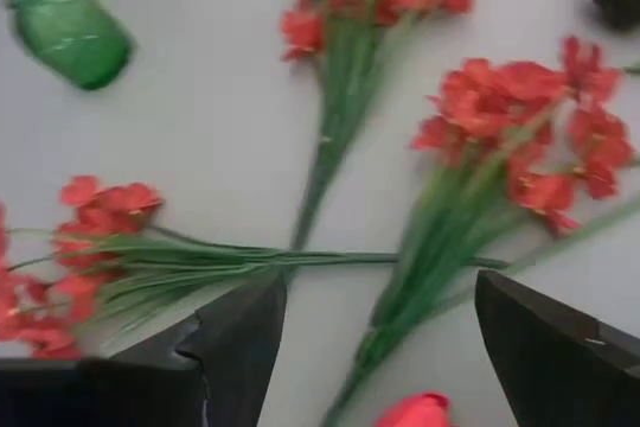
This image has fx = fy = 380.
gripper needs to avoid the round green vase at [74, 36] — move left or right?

right

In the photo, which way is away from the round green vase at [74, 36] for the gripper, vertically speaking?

down

